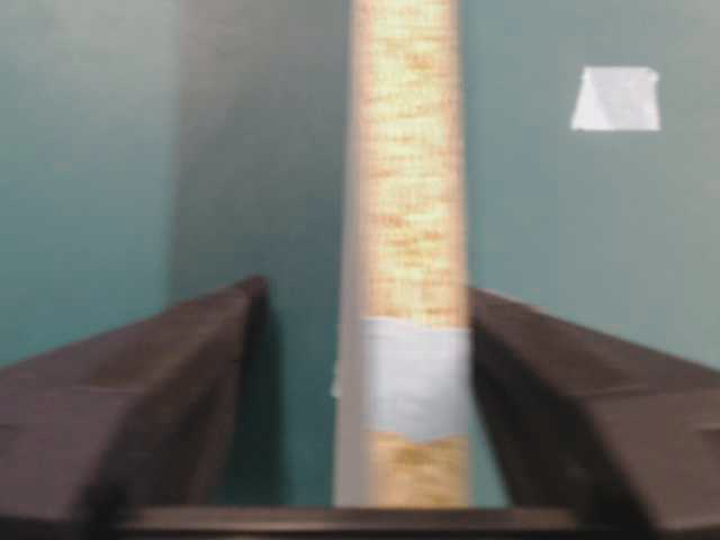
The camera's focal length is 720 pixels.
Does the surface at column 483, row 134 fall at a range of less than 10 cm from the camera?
No
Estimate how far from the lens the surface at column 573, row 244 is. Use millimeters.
179 mm
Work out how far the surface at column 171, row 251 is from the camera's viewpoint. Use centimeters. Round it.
17 cm
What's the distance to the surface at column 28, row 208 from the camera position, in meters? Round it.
0.17 m
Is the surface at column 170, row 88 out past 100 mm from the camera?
Yes
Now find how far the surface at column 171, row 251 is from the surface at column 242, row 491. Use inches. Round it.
2 in
